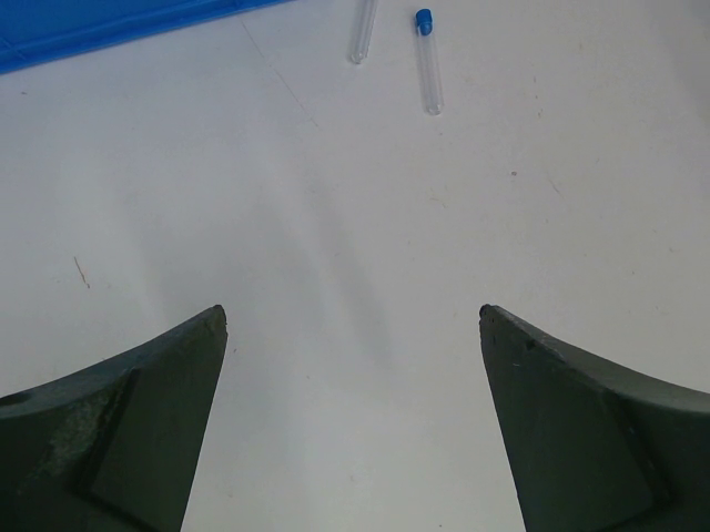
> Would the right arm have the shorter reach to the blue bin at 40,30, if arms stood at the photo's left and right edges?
No
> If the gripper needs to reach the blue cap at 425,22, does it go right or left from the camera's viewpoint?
Right
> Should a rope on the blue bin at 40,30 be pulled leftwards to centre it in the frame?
No
